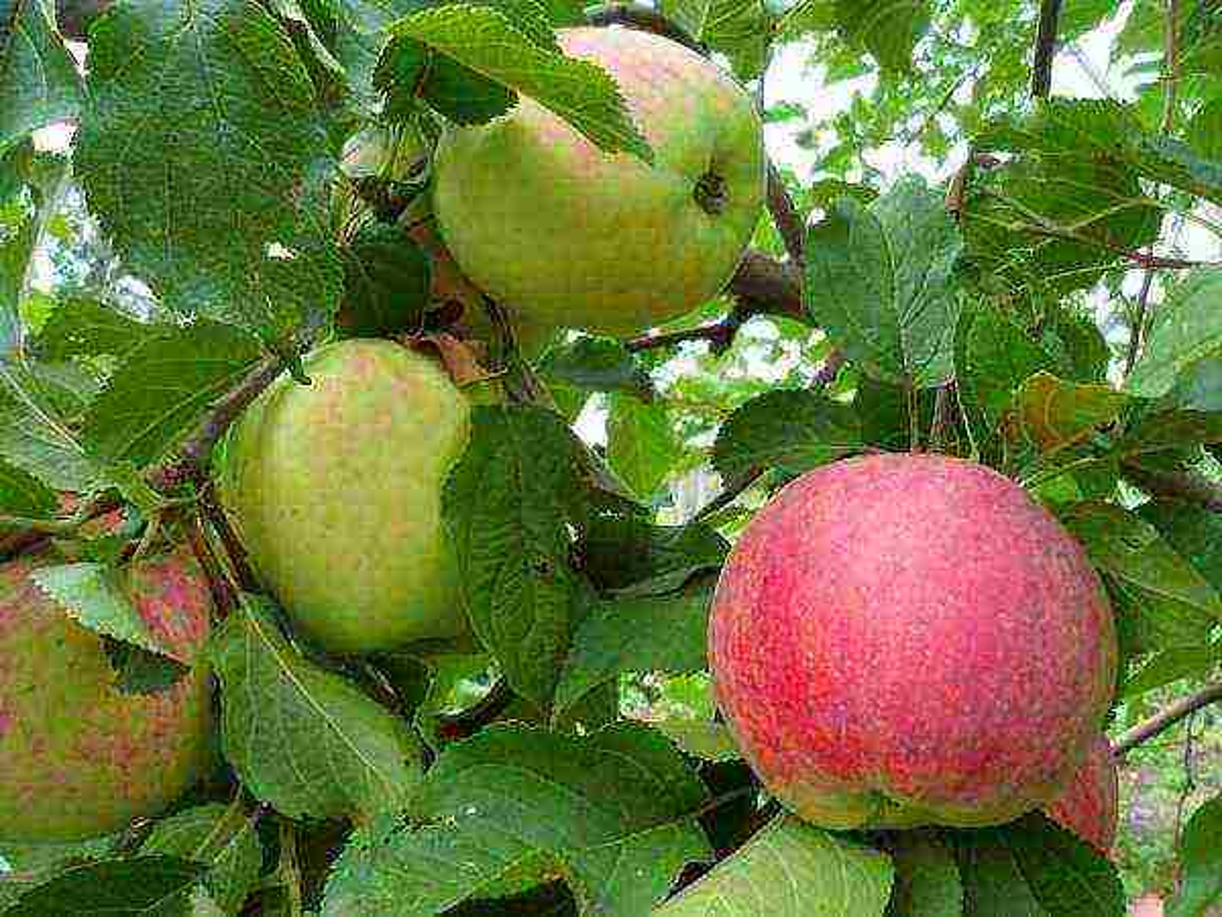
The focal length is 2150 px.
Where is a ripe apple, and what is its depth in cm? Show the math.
Pixel: (909, 646)
Edges: (717, 598), (1108, 695)
Size in pixels = √((1108 - 717)² + (695 - 598)²) = 403 px
Physical size ≈ 7.5 cm
Depth = focal length · physical size / size in pixels = 2150 · 7.5 / 403 = 40.0 cm
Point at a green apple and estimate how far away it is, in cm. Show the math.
Pixel: (609, 202)
Edges: (455, 255), (760, 129)
Size in pixels = √((760 - 455)² + (255 - 129)²) = 330 px
Physical size ≈ 6.9 cm
Depth = focal length · physical size / size in pixels = 2150 · 6.9 / 330 = 45.0 cm
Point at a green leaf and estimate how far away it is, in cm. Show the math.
Pixel: (518, 541)
Edges: (510, 406), (526, 697)
Size in pixels = √((526 - 510)² + (697 - 406)²) = 291 px
Physical size ≈ 6.3 cm
Depth = focal length · physical size / size in pixels = 2150 · 6.3 / 291 = 46.5 cm
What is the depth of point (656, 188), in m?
0.45
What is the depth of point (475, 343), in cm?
50.6
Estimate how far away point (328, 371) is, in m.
0.47
